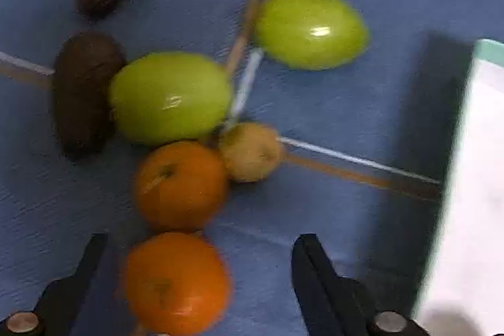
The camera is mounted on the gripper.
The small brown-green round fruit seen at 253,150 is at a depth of 16cm.
